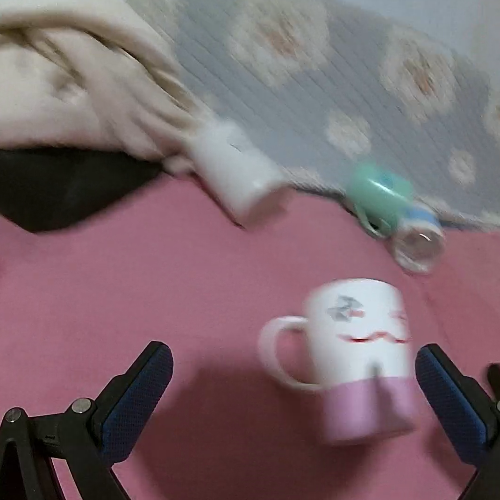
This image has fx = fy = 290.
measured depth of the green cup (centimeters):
39
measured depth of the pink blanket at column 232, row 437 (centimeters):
16
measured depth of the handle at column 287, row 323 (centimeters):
24
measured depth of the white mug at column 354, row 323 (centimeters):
18
